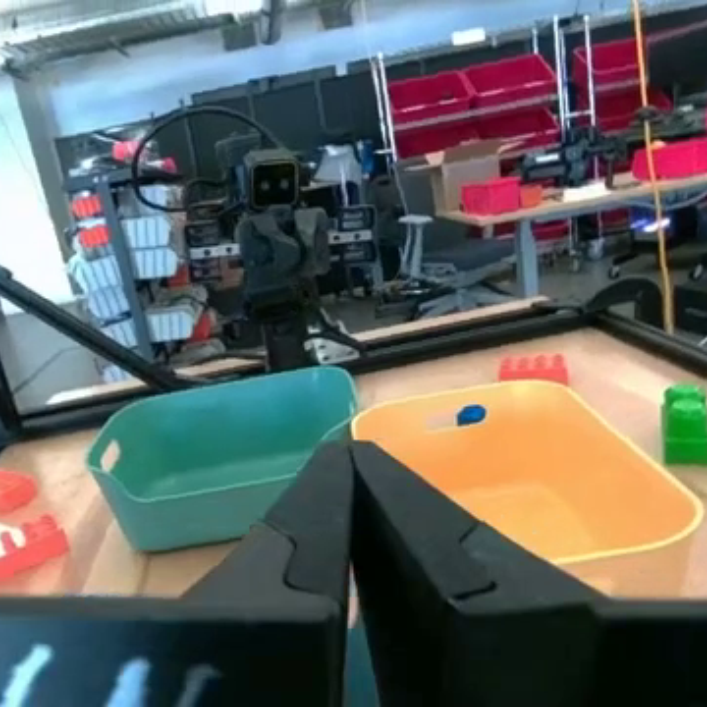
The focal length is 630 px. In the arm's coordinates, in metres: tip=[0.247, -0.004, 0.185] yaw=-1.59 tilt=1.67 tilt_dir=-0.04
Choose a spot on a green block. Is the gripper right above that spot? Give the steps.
Green block: at (688, 438)
Spot straight below the gripper: below the picture
Gap right in the picture ≈ 0.234 m
Gap up in the picture ≈ 0.299 m
Picture right, in the arm's axes = (cos(yaw), sin(yaw)) = (cos(-1.59), sin(-1.59)) = (-0.019, -1.000)
Picture up, in the arm's axes = (-sin(yaw), cos(yaw)) = (1.000, -0.019)
Move = gap right × picture right + gap up × picture up = 0.234 × (-0.019, -1.000) + 0.299 × (1.000, -0.019) = (0.295, -0.240) m
New position = tip + move = (0.247, -0.004) + (0.295, -0.240) = (0.542, -0.244) m
Distance to move = √(0.295² + (-0.240)²) = 0.380 m
Lined up (within 0.02 m)? 0.380 ≥ 0.02, so no
